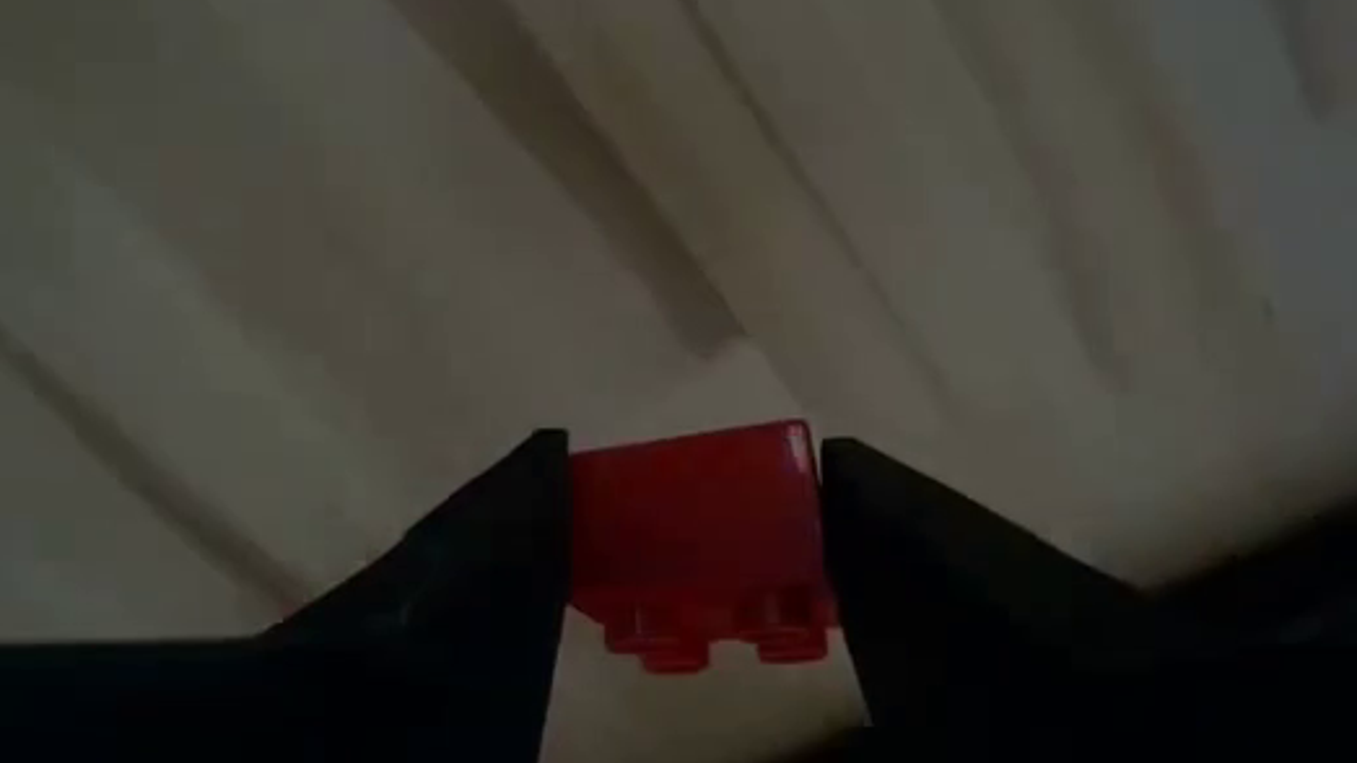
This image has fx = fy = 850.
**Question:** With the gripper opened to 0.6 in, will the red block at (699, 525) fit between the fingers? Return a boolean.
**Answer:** false

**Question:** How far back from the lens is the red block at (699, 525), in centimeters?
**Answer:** 9.7 cm

